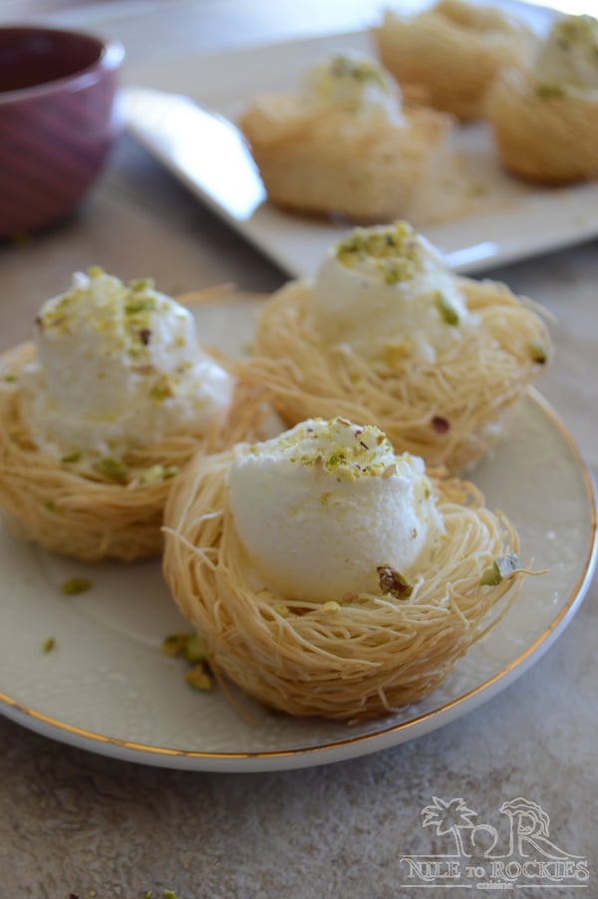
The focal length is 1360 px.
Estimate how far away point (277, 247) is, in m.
0.46
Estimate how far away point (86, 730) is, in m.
0.29
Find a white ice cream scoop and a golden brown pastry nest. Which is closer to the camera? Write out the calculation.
White ice cream scoop: at (118, 371), depth ≈ 33.4 cm
Golden brown pastry nest: at (343, 158), depth ≈ 46.8 cm
Compare the depths: 33.4 < 46.8
Closer to the camera: white ice cream scoop
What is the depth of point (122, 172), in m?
0.57
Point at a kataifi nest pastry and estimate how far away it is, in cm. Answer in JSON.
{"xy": [334, 568], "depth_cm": 29.0}
